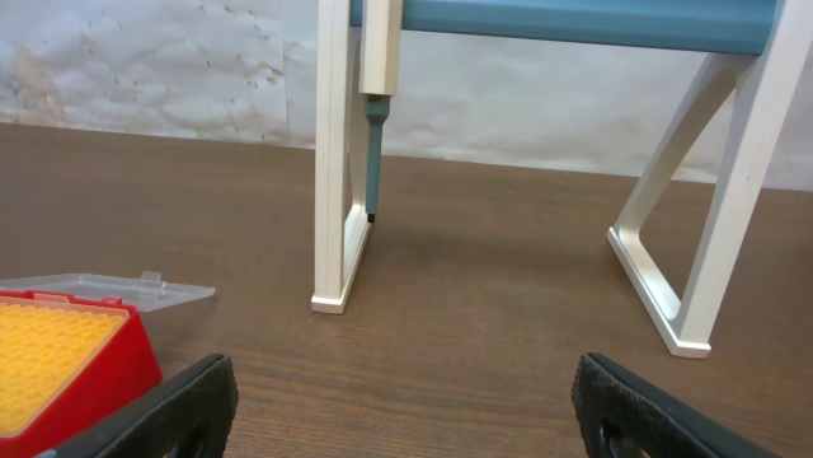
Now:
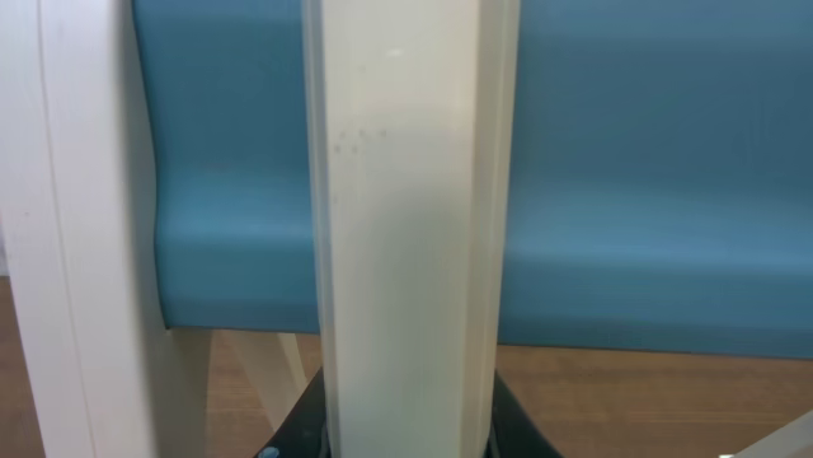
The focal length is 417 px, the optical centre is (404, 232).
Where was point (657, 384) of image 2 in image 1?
[600, 208]
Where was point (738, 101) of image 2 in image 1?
out of view
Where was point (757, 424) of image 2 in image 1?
[659, 228]
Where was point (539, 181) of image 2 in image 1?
out of view
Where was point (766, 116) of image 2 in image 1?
out of view
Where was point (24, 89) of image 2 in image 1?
out of view
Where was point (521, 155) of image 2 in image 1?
out of view
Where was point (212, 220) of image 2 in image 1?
out of view
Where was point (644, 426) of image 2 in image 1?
[582, 222]
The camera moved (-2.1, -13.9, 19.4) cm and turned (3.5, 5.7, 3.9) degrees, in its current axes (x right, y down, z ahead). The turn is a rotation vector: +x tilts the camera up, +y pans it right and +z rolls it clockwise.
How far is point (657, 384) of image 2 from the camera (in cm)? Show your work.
Match in image 1: (600, 208)
Lens distortion: small
Without the rotation = (600, 208) rotated by (-3.5, -5.7, -3.9) degrees = (550, 223)
Shift in y = 223 − 384 = -161 px
Pixels from centre = 223 − 232 = -9 px
Depth = (focal length × move down − pixels from centre × move ahead) ÷ shift = (417 × (-13.9) − (-9) × 19.4) ÷ (-161) = (-5796.3 − (-174.6)) ÷ (-161) = -5621.7 ÷ (-161) = 34.9 cm
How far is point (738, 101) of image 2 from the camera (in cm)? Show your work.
Match in image 1: out of view, so can't triangulate
Depth by eye ≈ 7.1 cm
